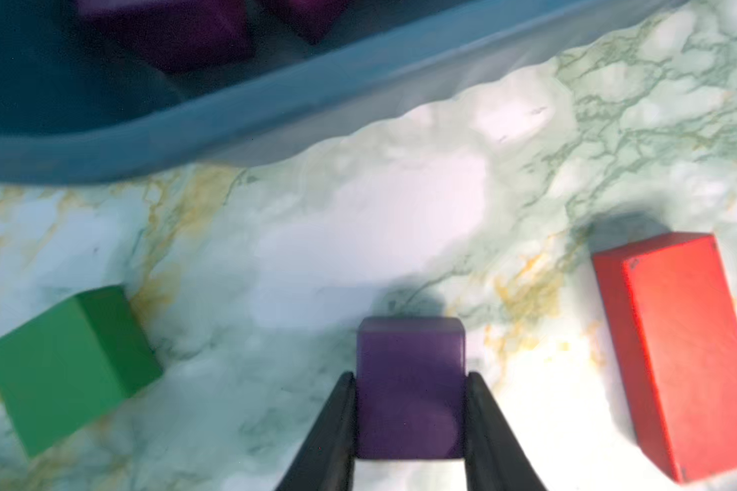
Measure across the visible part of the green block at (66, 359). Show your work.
Actual span ≈ 3.0 cm
Edges: (40, 314), (101, 416)
Apparent span = √((101 − 40)² + (416 − 314)²) = 119 px
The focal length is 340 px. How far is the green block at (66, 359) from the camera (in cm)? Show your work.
Distance from the camera = focal length × actual span / apparent span = 340 × 3.0 / 119 = 8.6 cm
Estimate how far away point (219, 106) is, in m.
0.043
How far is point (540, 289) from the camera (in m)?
0.109
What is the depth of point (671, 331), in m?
0.095
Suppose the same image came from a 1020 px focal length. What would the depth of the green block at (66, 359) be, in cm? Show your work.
Distance from the camera = focal length × actual span / apparent span = 1020 × 3.0 / 119 = 25.7 cm
